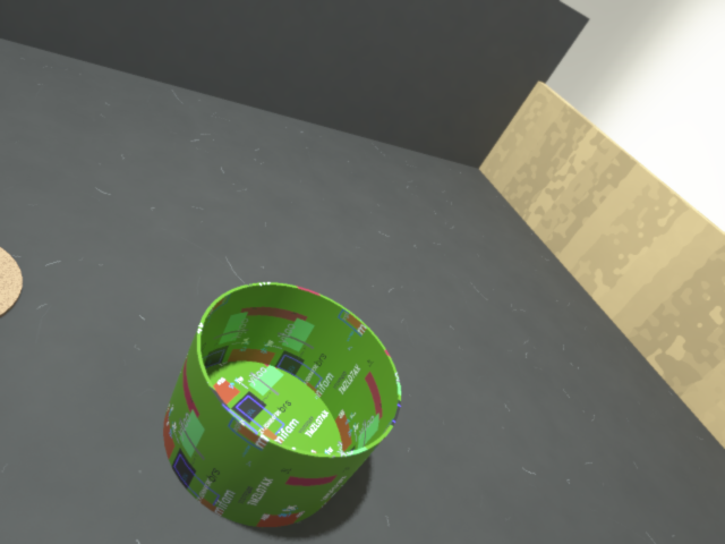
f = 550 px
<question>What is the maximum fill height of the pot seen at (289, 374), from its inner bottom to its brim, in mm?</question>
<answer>roughly 86 millimeters</answer>
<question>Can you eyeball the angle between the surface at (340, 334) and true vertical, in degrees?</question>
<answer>roughly 1°</answer>
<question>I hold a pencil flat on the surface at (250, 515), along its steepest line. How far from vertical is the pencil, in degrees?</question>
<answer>roughly 2°</answer>
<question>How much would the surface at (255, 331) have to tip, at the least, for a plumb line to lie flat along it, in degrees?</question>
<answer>roughly 2°</answer>
